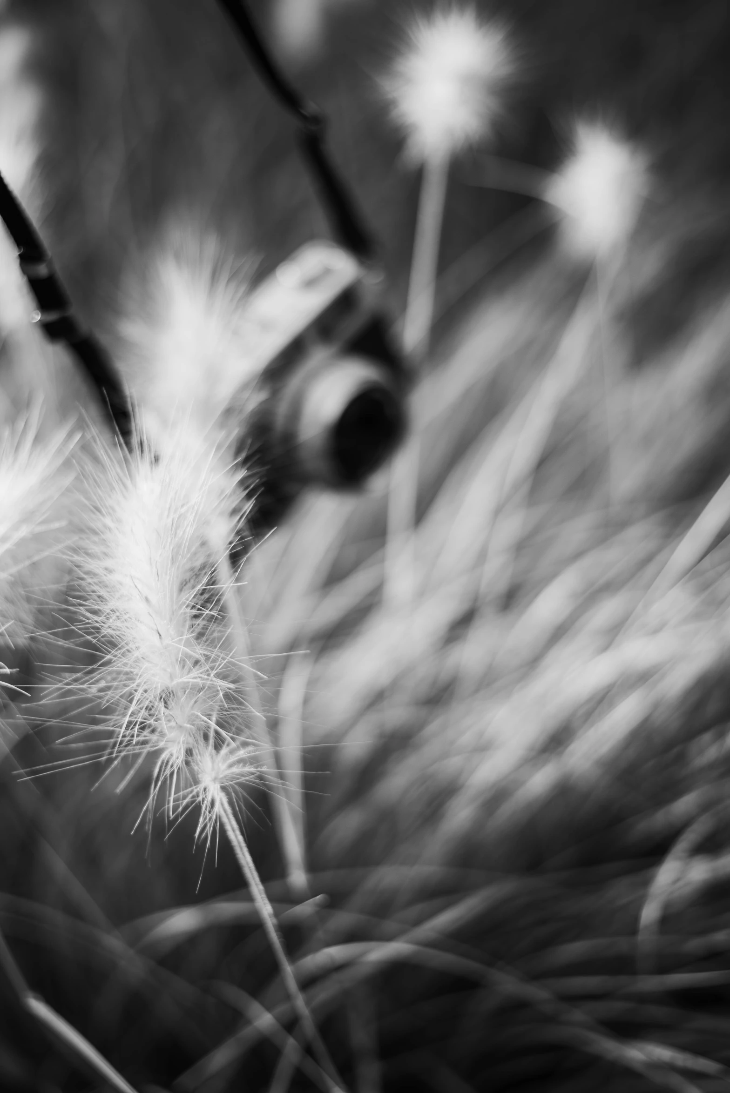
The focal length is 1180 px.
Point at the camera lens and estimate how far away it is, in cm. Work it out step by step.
Position in the image: (342, 421)
Opposite edges: (308, 481), (376, 362)
Size in pixels = √((376 - 308)² + (481 - 362)²) = 137 px
Physical size ≈ 4.7 cm
Distance from the camera = focal length × physical size / size in pixels = 1180 × 4.7 / 137 = 40.5 cm
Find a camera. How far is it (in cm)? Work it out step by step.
Position in the image: (316, 379)
Opposite edges: (272, 526), (331, 244)
Size in pixels = √((331 - 272)² + (526 - 244)²) = 288 px
Physical size ≈ 10.1 cm
Distance from the camera = focal length × physical size / size in pixels = 1180 × 10.1 / 288 = 41.4 cm
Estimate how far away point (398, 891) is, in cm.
49.7
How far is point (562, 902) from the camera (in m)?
0.484
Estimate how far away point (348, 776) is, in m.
0.525
